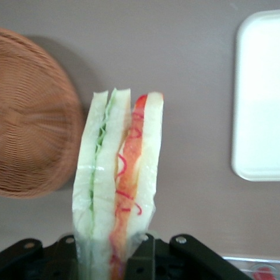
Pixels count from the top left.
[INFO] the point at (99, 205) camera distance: 12.0 cm
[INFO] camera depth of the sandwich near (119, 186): 12.4 cm
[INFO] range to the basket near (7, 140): 44.4 cm
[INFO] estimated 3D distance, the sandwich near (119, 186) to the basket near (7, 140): 40.5 cm
